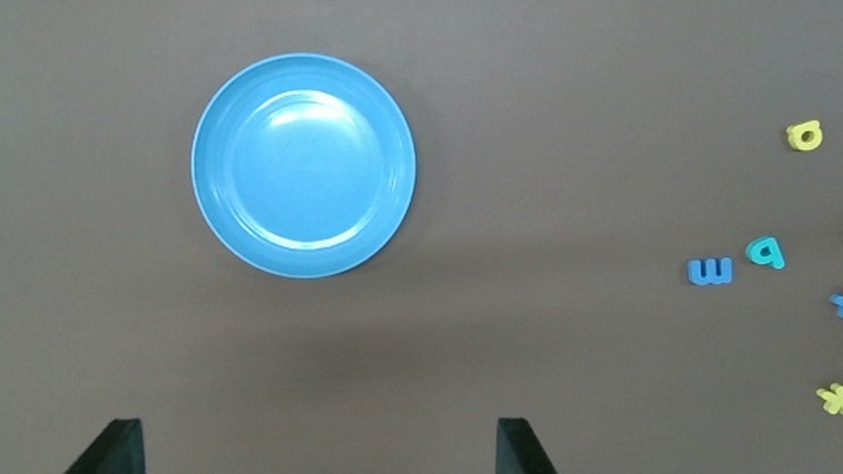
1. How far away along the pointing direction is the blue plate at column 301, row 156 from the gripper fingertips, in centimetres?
~38.6 centimetres
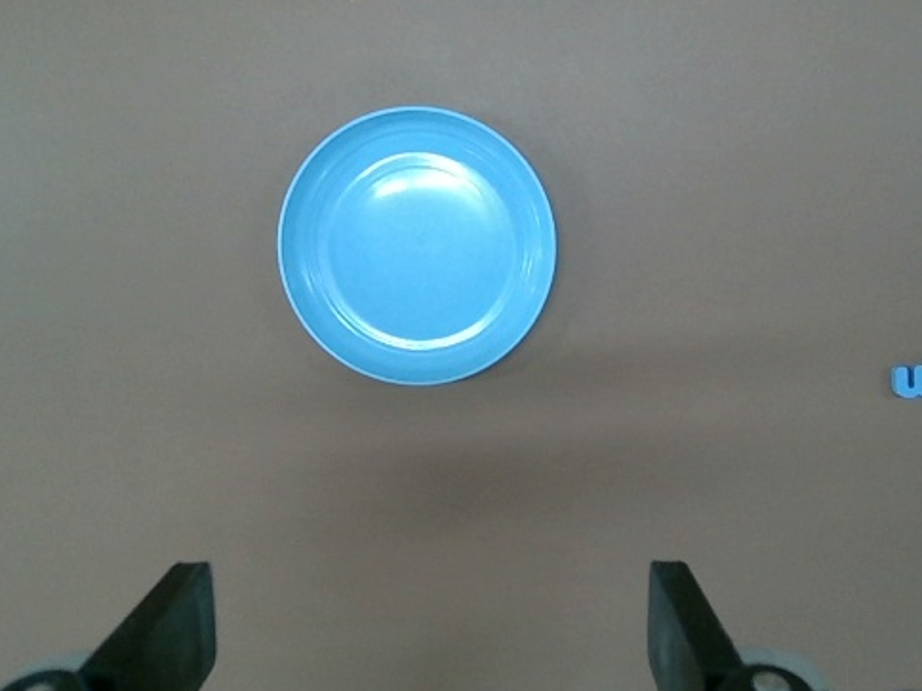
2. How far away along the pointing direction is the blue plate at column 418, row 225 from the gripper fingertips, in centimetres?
~38.3 centimetres
